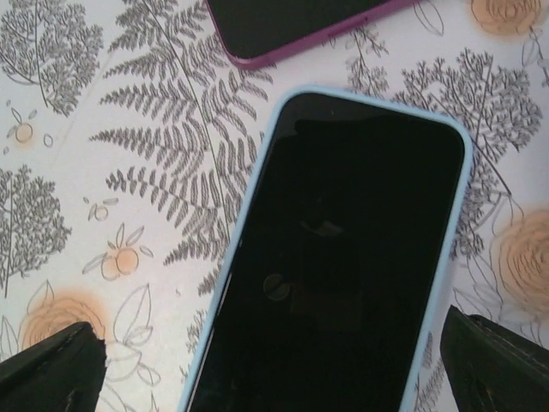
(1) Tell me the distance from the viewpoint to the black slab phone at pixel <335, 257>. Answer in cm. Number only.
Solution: 13.3
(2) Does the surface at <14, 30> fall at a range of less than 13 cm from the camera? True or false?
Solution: false
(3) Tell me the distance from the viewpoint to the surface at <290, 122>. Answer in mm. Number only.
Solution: 142
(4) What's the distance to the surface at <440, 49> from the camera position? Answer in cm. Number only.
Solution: 15.2
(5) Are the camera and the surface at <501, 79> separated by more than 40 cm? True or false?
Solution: false
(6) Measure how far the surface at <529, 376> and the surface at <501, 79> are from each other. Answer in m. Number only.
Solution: 0.122
